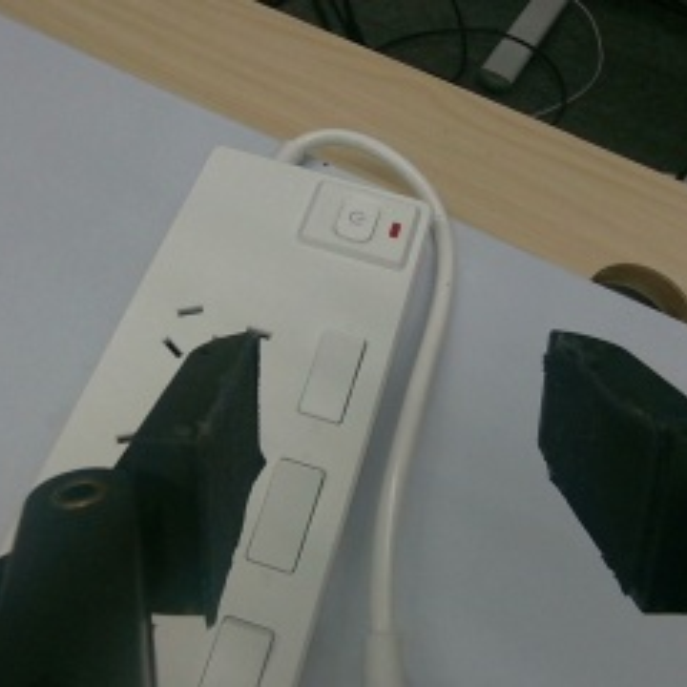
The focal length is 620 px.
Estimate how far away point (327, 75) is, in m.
0.32
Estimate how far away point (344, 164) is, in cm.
27.1
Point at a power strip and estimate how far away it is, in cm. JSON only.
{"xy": [290, 256], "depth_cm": 21.1}
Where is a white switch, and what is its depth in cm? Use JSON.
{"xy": [339, 347], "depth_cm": 19.6}
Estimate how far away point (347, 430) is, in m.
0.18
